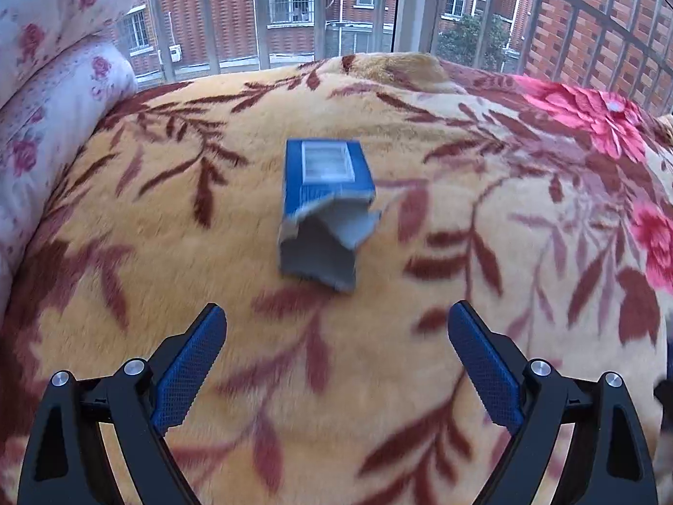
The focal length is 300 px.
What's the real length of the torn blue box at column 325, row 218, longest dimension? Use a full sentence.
The longest measurement of the torn blue box at column 325, row 218 is around 9.0 cm.

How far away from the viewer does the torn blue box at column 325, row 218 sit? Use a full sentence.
The torn blue box at column 325, row 218 appears at a camera distance of 15.7 cm.

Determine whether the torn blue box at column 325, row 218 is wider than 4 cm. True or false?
true

